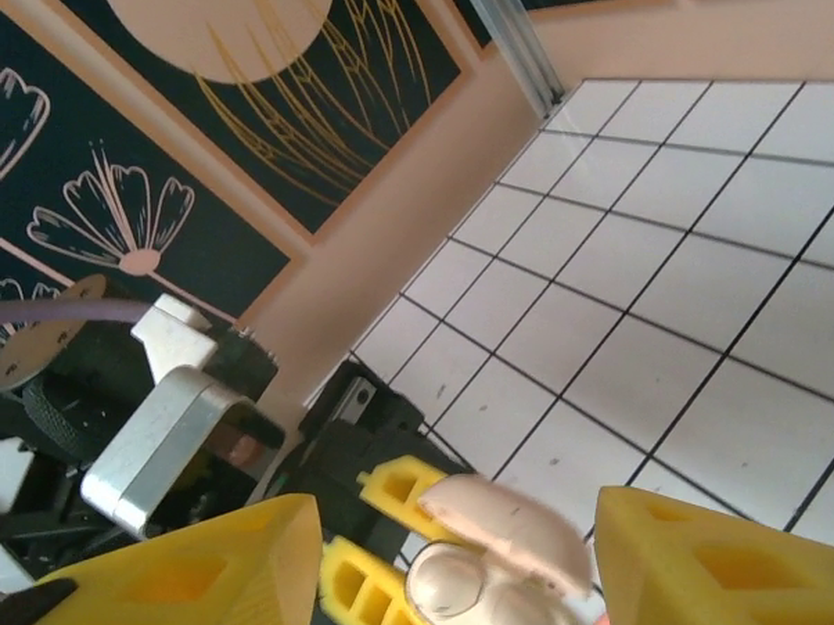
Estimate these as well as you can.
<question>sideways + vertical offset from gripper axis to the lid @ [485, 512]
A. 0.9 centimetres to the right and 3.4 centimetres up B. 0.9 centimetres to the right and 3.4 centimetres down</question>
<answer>B</answer>
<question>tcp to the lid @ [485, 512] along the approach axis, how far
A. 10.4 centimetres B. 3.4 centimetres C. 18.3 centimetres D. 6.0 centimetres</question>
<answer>B</answer>
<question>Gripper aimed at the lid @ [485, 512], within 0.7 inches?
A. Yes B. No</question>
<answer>B</answer>
